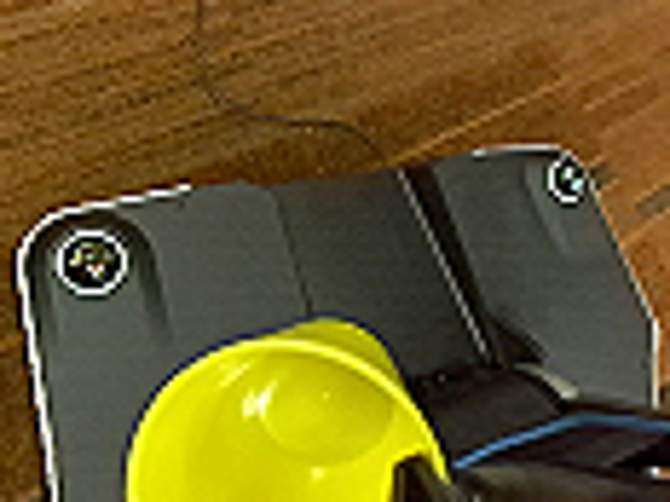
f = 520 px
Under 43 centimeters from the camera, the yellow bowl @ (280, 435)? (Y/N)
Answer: Y
